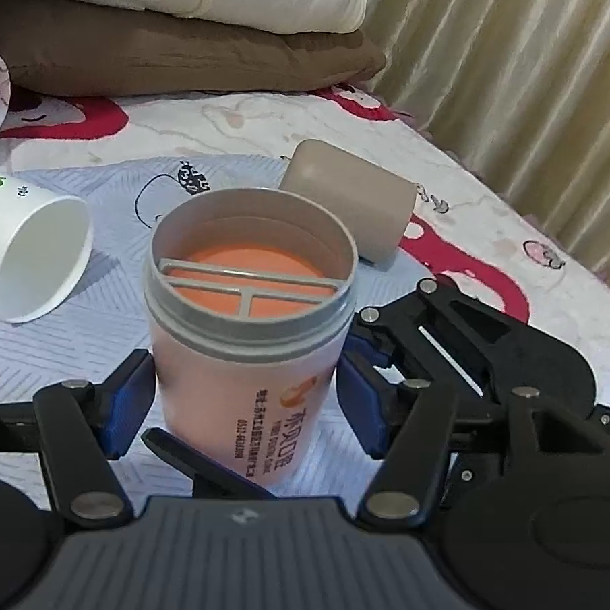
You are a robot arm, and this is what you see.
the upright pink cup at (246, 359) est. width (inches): 2.1
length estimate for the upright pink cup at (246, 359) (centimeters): 8.3
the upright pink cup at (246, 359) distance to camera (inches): 4.7
